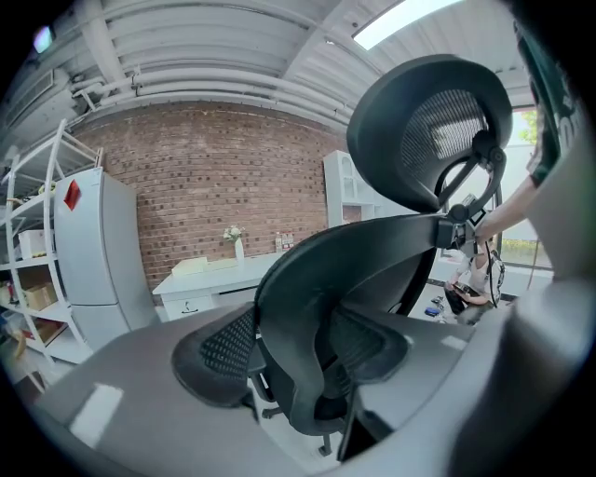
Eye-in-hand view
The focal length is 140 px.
Input: Depth of the surface at (333, 222) from the viewer? Roughly is fine.
Output: It's about 182cm away.
Input: What's the distance from my viewpoint to the surface at (371, 205)? Roughly is fine.
Output: Approximately 206cm.
Input: Give me the direct distance from the surface at (371, 205) to the surface at (320, 219). Roughly is fine.
Output: I get 90cm.
